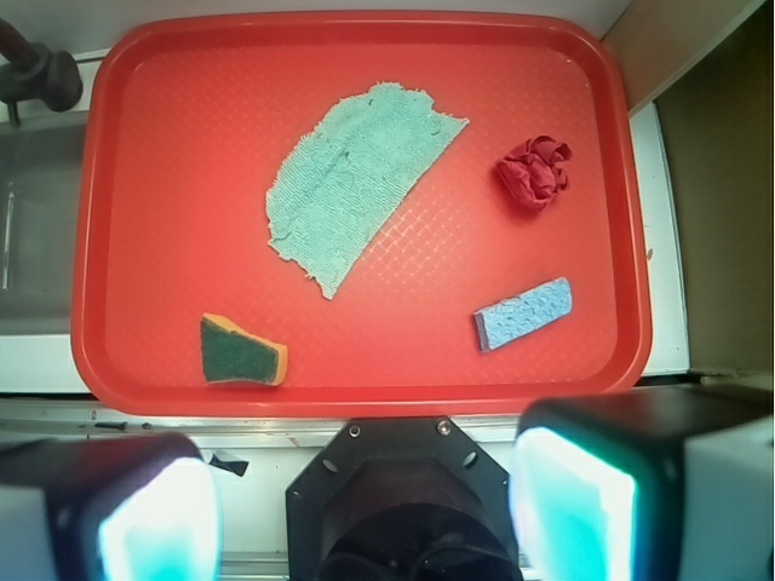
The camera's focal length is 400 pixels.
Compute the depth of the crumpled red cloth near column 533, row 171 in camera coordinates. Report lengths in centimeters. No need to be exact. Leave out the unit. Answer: 28
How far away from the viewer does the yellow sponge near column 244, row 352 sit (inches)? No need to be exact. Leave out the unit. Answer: 10
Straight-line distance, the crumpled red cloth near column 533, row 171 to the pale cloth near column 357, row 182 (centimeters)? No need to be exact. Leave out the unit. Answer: 13
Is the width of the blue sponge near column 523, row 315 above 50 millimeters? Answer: no
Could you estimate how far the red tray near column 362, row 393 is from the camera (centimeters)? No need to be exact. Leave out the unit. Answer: 28
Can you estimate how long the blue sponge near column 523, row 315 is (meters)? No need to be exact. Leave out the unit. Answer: 0.08
